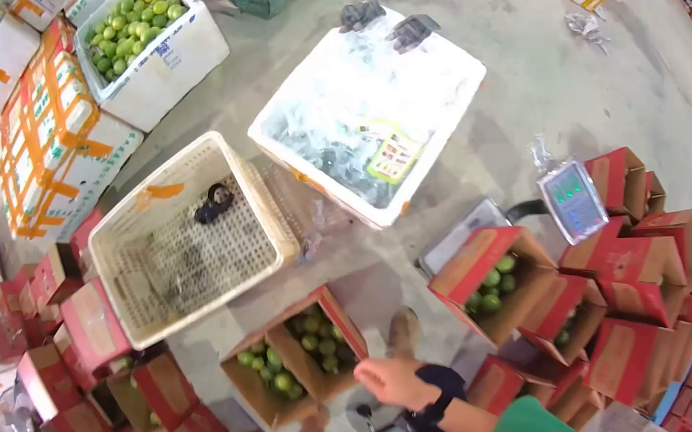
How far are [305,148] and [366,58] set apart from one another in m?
0.33

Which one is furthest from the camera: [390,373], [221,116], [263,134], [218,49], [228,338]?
[221,116]

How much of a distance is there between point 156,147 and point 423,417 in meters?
1.26

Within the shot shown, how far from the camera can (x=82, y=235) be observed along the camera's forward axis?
80.1cm

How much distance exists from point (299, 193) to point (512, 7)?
4.514 feet

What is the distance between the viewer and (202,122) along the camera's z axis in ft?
3.35

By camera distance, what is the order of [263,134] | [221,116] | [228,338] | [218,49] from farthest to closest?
[221,116] → [228,338] → [218,49] → [263,134]

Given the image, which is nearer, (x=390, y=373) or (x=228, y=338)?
(x=390, y=373)

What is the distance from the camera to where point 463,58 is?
766 millimetres

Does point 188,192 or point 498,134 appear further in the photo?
point 498,134

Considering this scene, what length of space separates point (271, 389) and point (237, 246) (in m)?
0.49

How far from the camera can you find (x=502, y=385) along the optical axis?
0.74m

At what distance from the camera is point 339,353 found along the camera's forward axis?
901 mm

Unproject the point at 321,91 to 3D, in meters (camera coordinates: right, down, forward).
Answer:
(-0.067, -0.344, 0.767)

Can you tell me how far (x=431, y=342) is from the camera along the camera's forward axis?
940 mm

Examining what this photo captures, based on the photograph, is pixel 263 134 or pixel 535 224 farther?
pixel 535 224

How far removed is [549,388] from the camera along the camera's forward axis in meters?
0.66

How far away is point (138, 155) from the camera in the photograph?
1031 millimetres

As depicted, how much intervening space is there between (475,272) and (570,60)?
1253 mm

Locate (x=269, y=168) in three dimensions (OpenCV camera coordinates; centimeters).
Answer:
(-26.7, -16.6, 100.4)

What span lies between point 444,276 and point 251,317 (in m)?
0.65

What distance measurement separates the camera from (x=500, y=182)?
996 mm

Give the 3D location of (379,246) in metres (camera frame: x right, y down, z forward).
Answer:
(0.114, 0.101, 0.985)
